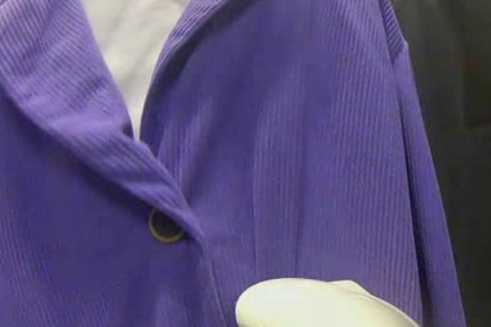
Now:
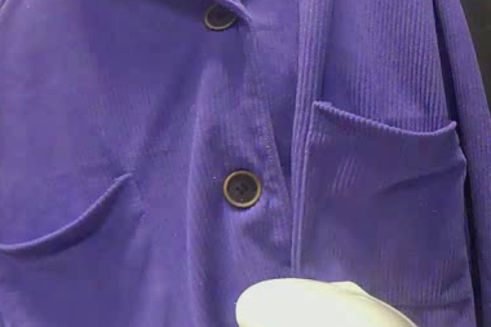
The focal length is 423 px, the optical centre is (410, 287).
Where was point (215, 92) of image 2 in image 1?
out of view
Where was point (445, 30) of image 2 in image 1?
[422, 218]
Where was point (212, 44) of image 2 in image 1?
[160, 262]
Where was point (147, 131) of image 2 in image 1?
out of view
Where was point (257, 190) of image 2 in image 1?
out of view
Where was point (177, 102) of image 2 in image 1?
out of view
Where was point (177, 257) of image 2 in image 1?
out of view
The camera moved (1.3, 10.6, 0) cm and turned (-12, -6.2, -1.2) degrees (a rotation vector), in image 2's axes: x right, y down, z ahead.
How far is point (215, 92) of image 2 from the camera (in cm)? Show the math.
Match in image 1: out of view, so can't triangulate
Depth by eye ≈ 19.3 cm
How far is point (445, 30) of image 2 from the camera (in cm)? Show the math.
Match in image 1: (422, 218)
Lens distortion: too large to triangulate
Depth by eye ≈ 24.9 cm
